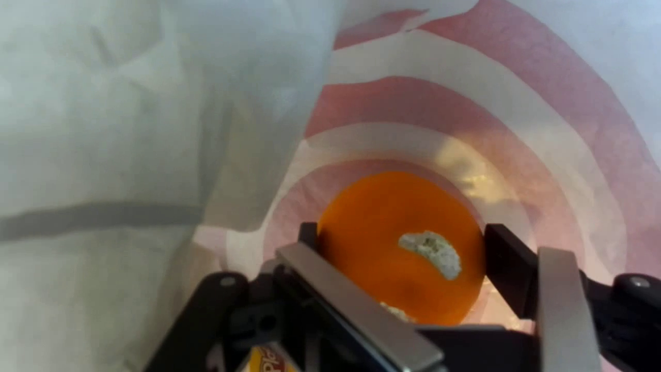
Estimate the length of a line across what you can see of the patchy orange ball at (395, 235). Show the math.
Real size: about 6.8 cm
Endpoints: (338, 194), (478, 294)
Size in the image = sqrt((478 - 338)^2 + (294 - 194)^2) = 172 px
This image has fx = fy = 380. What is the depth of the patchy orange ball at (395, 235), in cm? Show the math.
Depth = focal length * real size / size in the image = 380 * 6.8 / 172 = 15.0 cm
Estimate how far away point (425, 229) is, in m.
0.145
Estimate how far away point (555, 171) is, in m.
0.175
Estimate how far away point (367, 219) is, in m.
0.149
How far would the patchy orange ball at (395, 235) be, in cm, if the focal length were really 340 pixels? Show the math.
Depth = focal length * real size / size in the image = 340 * 6.8 / 172 = 13.4 cm
